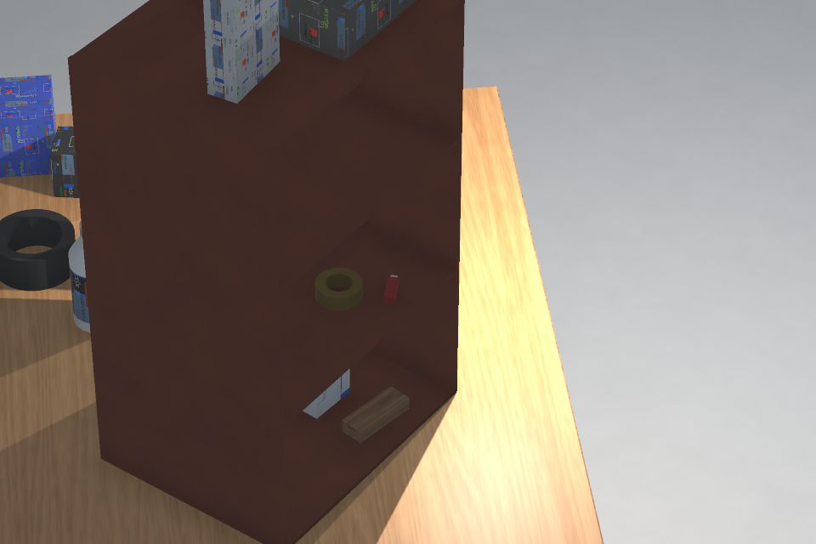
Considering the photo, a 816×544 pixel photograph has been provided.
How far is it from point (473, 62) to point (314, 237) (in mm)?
2058

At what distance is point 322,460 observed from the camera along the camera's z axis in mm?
3538

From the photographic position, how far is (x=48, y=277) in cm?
377.7

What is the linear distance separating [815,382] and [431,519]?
1304 mm

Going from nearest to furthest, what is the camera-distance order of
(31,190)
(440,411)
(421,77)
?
(421,77) → (440,411) → (31,190)

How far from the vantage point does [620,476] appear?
175.42 inches

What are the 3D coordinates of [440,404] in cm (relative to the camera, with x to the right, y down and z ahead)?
(3.9, 15.9, 361.6)

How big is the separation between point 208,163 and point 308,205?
0.197m

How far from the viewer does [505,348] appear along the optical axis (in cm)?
370.3

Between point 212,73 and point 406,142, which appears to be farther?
point 406,142

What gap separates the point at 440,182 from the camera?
3.448 metres

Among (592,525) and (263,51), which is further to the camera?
(592,525)

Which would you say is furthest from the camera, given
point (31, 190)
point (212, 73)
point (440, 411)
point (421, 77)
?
point (31, 190)

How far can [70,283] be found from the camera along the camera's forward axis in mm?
3702

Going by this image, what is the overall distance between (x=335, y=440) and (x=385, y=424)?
65 millimetres

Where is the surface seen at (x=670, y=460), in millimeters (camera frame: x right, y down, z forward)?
(392, 281, 4483)

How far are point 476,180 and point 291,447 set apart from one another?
1.881 feet

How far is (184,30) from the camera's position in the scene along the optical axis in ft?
10.565

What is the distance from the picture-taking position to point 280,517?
338.9cm

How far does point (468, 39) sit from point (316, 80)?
219.5 cm

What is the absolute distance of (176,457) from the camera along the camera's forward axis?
11.323 ft

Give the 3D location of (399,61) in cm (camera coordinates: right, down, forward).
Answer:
(-1.0, -23.7, 338.2)
